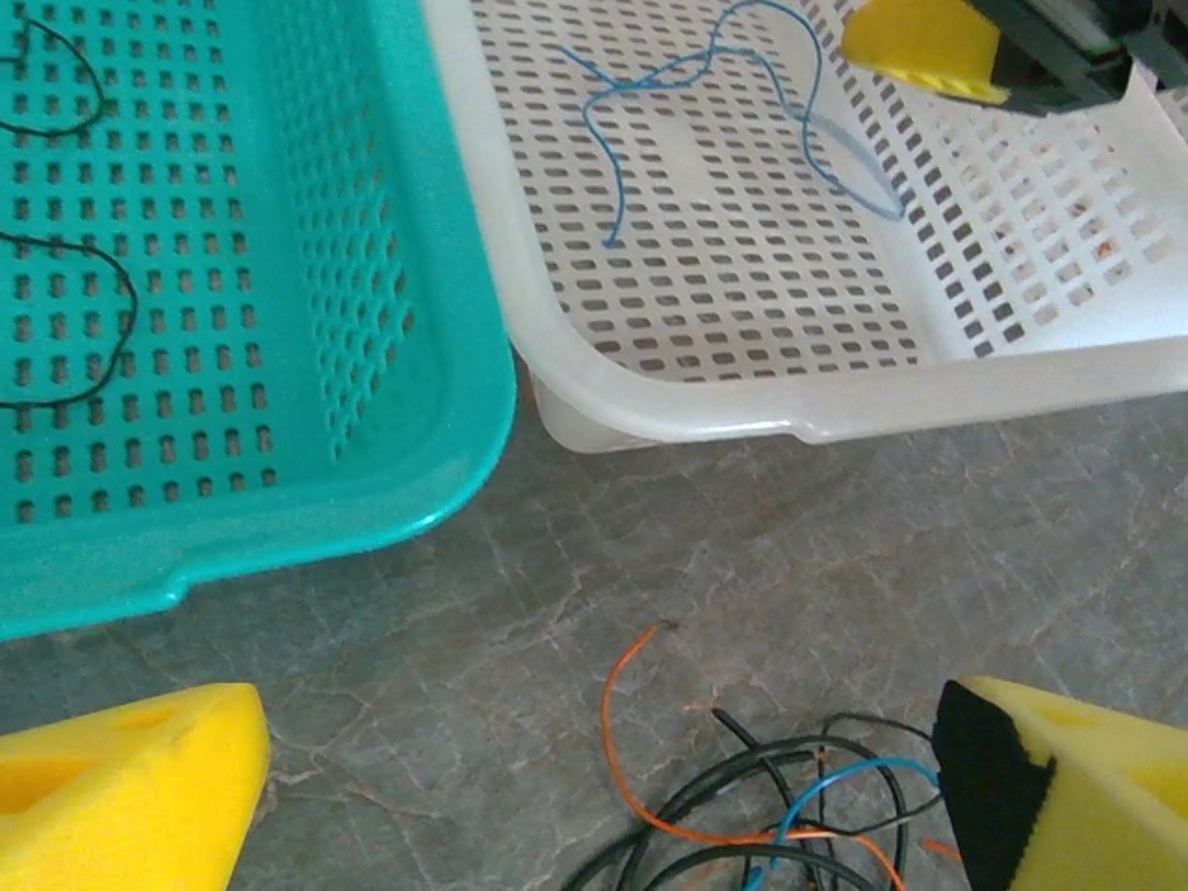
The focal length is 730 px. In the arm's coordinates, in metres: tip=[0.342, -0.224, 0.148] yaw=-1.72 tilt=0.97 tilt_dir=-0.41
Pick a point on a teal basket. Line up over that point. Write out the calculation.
Teal basket: at (307, 403)
Going straight down, the gripper lands at: (438, 771)
Gap right in the image ≈ -0.051 m
Gap up in the image ≈ 0.107 m
Image right, in the arm's axes = (cos(yaw), sin(yaw)) = (cos(-1.72), sin(-1.72)) = (-0.149, -0.989)
Image up, in the arm's axes = (-sin(yaw), cos(yaw)) = (0.989, -0.149)
Move = gap right × image right + gap up × image up = -0.051 × (-0.149, -0.989) + 0.107 × (0.989, -0.149) = (0.113, 0.034) m
Goal = tip + move = (0.342, -0.224) + (0.113, 0.034) = (0.455, -0.190) m
Distance to move = √(0.113² + 0.034²) = 0.118 m
Lined up before the move (within 0.02 m)? 0.118 ≥ 0.02, so no
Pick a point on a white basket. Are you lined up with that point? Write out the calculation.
White basket: at (756, 305)
Going straight down, the gripper lands at: (438, 771)
Gap right in the image ≈ 0.116 m
Gap up in the image ≈ 0.179 m
Image right, in the arm's axes = (cos(yaw), sin(yaw)) = (cos(-1.72), sin(-1.72)) = (-0.149, -0.989)
Image up, in the arm's axes = (-sin(yaw), cos(yaw)) = (0.989, -0.149)
Move = gap right × image right + gap up × image up = 0.116 × (-0.149, -0.989) + 0.179 × (0.989, -0.149) = (0.160, -0.141) m
Goal = tip + move = (0.342, -0.224) + (0.160, -0.141) = (0.502, -0.365) m
Distance to move = √(0.160² + (-0.141)²) = 0.213 m
Lined up (within 0.02 m)? 0.213 ≥ 0.02, so no
